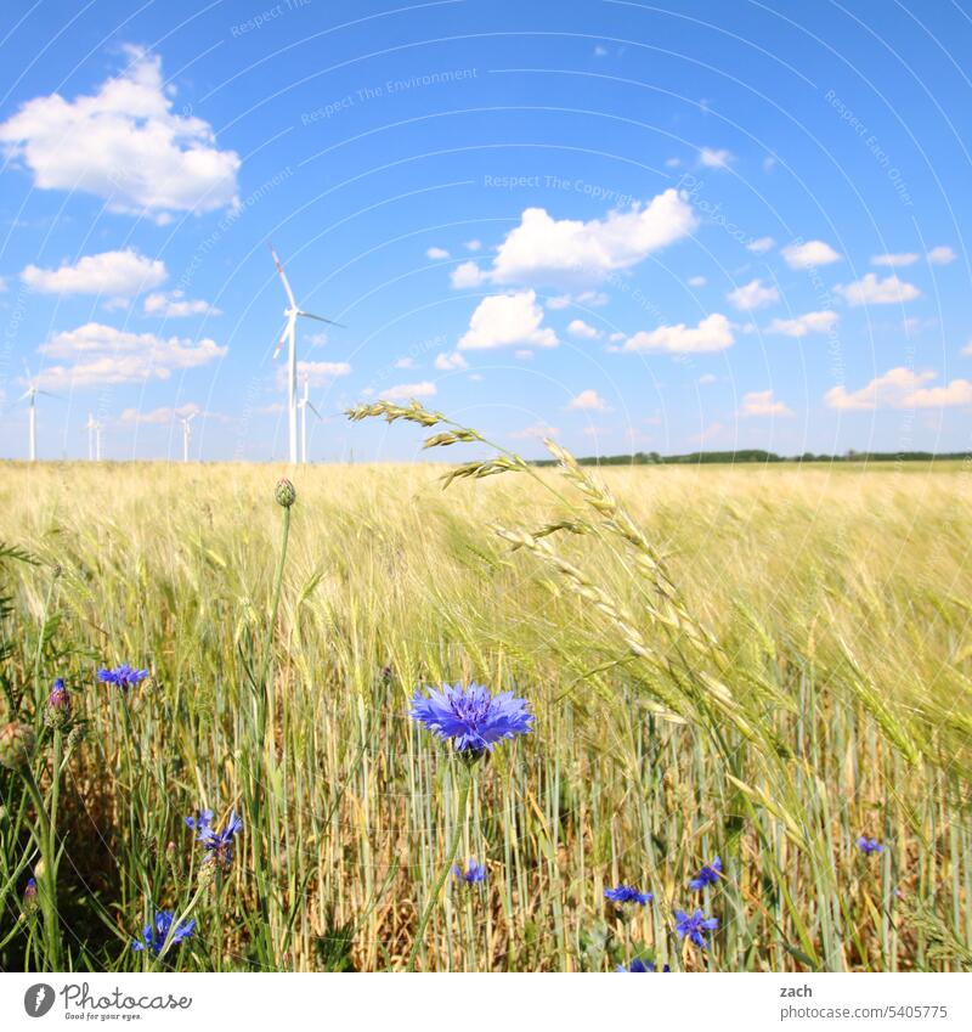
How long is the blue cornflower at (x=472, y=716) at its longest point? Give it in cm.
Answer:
4.4 centimetres
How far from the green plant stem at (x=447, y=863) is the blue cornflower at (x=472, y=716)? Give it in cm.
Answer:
5.1 centimetres
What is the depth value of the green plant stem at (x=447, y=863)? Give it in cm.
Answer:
34.5 centimetres
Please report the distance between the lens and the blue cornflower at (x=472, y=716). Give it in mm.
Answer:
360 millimetres
